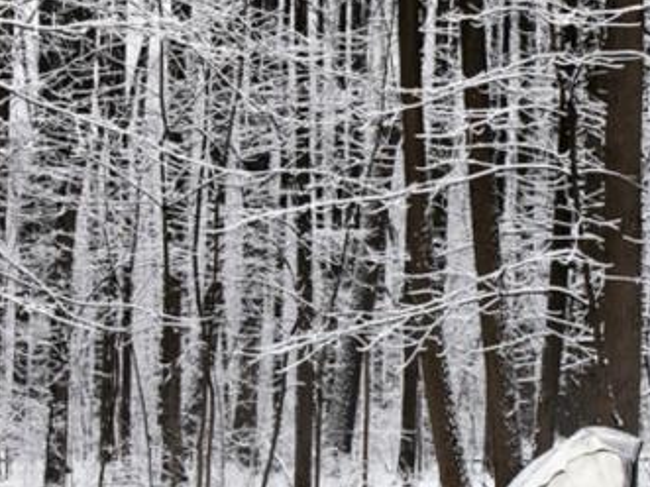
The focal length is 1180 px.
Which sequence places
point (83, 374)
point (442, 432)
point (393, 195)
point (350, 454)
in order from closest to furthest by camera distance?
point (393, 195) → point (442, 432) → point (350, 454) → point (83, 374)

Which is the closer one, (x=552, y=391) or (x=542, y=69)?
(x=542, y=69)

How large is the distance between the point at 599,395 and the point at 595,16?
3475 millimetres

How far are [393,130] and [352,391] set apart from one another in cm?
654

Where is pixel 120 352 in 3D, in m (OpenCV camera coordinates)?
(-4.69, 2.53, 27.93)

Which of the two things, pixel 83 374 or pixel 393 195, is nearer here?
pixel 393 195

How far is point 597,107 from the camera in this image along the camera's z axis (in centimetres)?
1507

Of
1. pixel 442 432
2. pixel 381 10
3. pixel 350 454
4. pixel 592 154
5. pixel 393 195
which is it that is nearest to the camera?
pixel 393 195

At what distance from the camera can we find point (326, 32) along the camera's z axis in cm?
2274

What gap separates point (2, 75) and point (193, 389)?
38.5 ft

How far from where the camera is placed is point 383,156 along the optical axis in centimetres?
1970

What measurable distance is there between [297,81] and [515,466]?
966 centimetres

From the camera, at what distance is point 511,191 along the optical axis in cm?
2147

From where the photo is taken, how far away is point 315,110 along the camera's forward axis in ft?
65.7

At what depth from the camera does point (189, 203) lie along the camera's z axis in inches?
835

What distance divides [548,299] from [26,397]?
59.4ft

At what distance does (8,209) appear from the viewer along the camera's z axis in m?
24.8

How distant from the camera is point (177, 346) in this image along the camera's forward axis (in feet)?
71.6

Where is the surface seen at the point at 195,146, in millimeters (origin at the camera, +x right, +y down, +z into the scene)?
(-1935, -1465, 18173)

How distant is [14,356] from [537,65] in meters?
22.4

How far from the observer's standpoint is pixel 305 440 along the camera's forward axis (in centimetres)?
1892

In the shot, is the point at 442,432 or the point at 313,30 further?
the point at 313,30

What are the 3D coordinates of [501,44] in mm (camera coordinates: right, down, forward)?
(3638, -4105, 24188)
